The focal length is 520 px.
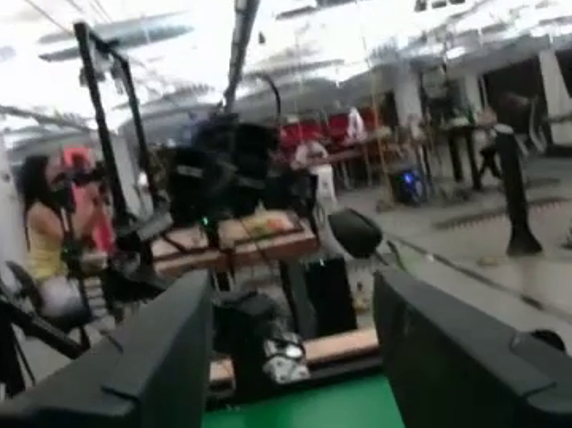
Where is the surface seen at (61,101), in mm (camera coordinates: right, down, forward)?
(-2189, -1103, 4801)

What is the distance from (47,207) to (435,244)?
11.232 feet

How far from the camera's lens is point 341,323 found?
284.0cm

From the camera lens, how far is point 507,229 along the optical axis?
4.67m

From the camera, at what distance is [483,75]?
5.30 metres

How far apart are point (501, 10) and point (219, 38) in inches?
107.27

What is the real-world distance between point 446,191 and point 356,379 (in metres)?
5.18

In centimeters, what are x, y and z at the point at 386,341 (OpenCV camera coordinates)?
(1.9, 2.4, 10.1)

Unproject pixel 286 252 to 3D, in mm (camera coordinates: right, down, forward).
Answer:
(-6, 148, 2043)

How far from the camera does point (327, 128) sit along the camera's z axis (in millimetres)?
5465

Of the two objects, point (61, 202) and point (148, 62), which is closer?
point (61, 202)

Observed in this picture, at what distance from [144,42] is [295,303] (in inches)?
143.96

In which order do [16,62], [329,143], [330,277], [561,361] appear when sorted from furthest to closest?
[329,143] → [16,62] → [330,277] → [561,361]

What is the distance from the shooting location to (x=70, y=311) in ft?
7.93

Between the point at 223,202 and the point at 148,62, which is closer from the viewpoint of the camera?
the point at 223,202

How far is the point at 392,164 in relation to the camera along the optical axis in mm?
5621

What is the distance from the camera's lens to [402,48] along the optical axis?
534.5cm

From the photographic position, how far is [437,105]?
547.1 centimetres

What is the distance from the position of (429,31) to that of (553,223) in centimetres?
222.3

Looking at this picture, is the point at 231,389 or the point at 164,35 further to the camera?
the point at 164,35

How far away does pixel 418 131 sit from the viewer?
5535mm

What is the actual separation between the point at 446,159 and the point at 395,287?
5.76m

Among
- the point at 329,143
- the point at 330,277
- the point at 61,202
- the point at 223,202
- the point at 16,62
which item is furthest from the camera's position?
the point at 329,143
